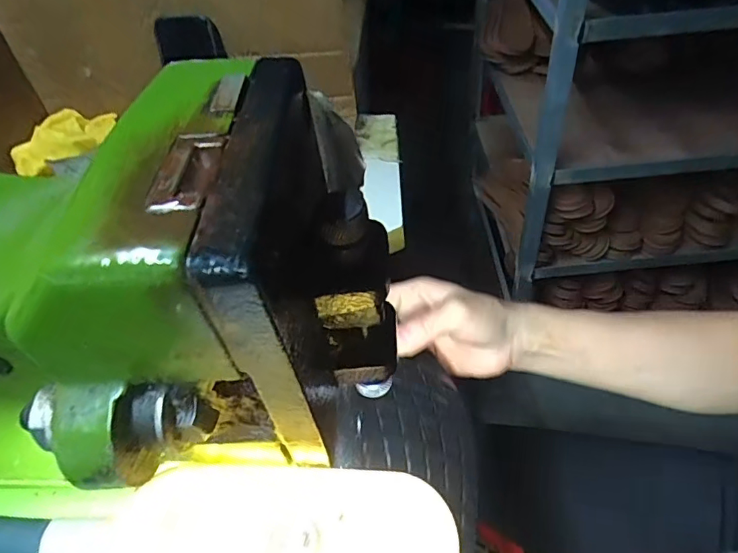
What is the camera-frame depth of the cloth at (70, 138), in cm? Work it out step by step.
Edge pixels: (12, 160), (116, 114)
Physical size parallel to the image plane ≈ 16.8 cm
Size in pixels = √((116 - 12)² + (160 - 114)²) = 114 px
Focal length ≈ 500 px
Distance = focal length · physical size / size in pixels = 500 · 16.8 / 114 = 73.7 cm
